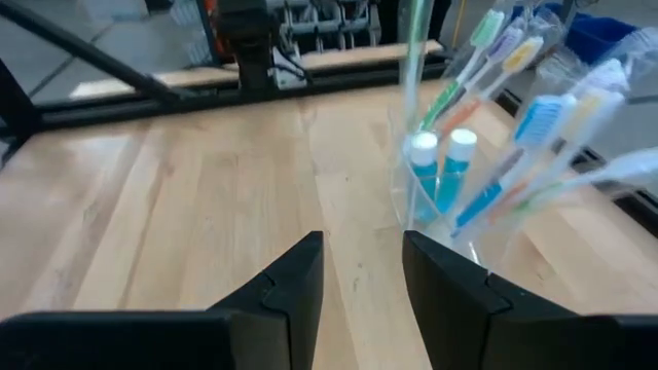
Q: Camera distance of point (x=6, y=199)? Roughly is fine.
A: Approximately 0.40m.
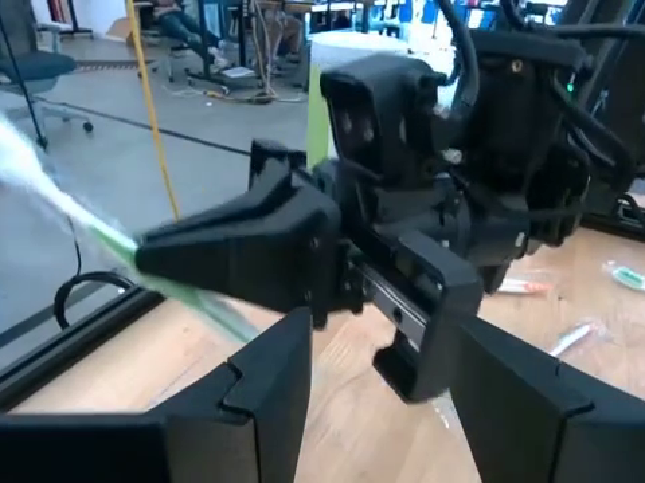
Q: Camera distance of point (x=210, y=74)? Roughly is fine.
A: Approximately 4.17m.
